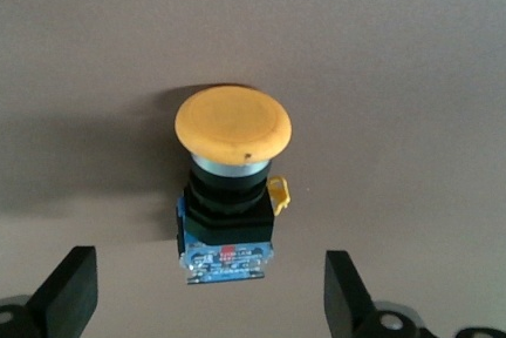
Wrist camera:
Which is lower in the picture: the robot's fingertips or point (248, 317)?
point (248, 317)
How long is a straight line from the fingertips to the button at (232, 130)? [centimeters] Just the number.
5.8
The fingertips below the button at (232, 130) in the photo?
yes
